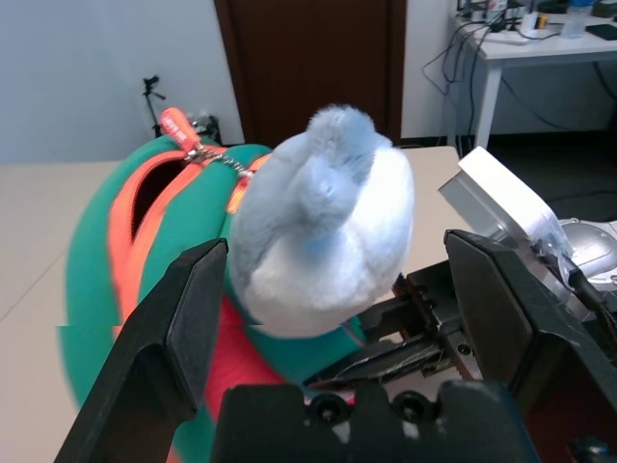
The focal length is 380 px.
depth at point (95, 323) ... 5.6 inches
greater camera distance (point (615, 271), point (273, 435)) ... Point (615, 271)
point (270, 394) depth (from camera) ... 2.6 inches
